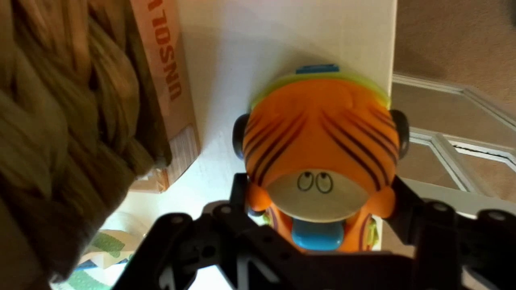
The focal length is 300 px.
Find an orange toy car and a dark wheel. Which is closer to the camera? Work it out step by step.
Orange toy car: at (321, 136), depth ≈ 13.4 cm
Dark wheel: at (237, 125), depth ≈ 17.4 cm
Comparison: 13.4 < 17.4
Closer to the camera: orange toy car
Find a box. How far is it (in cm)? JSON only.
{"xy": [155, 40], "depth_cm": 15.0}
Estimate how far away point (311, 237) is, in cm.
16.0
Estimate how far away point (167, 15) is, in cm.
16.1
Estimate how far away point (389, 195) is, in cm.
13.8
